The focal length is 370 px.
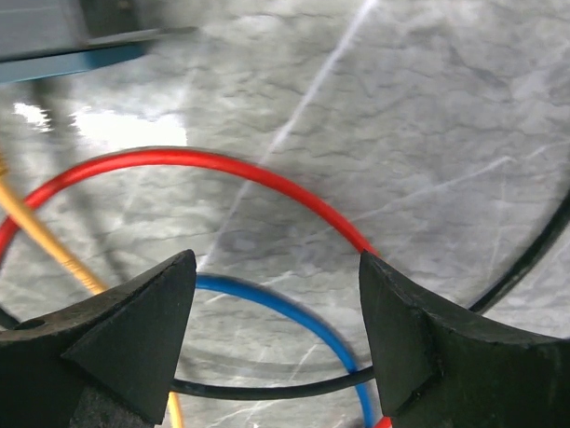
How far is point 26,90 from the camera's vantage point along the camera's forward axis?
135 millimetres

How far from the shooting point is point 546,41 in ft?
0.429

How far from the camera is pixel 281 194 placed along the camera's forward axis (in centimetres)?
15.6

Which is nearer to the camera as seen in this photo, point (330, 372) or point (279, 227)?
point (279, 227)

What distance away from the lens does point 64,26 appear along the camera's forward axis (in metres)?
0.087

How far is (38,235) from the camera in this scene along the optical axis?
13.7 centimetres

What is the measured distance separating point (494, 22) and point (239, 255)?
0.444 feet

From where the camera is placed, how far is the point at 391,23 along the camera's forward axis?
0.127 m

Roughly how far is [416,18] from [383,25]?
0.039 ft

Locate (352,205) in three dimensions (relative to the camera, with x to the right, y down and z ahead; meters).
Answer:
(0.029, -0.004, 0.159)

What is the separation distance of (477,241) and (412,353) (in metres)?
0.106

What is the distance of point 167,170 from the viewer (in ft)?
0.494

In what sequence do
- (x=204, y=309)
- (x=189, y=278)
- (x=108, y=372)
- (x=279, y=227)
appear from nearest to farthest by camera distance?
1. (x=108, y=372)
2. (x=189, y=278)
3. (x=279, y=227)
4. (x=204, y=309)

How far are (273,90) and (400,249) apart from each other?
0.301 ft

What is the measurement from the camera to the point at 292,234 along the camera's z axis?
0.543ft

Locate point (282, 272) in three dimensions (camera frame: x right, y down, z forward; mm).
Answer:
(-1, 28, 175)

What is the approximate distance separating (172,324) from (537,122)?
0.158m

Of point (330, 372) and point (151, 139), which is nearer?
point (151, 139)

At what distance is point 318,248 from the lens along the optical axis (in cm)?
16.9

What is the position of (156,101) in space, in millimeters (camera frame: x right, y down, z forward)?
(-48, -42, 138)

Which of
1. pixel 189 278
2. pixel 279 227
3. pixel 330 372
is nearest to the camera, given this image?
pixel 189 278

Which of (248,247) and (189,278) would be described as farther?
(248,247)
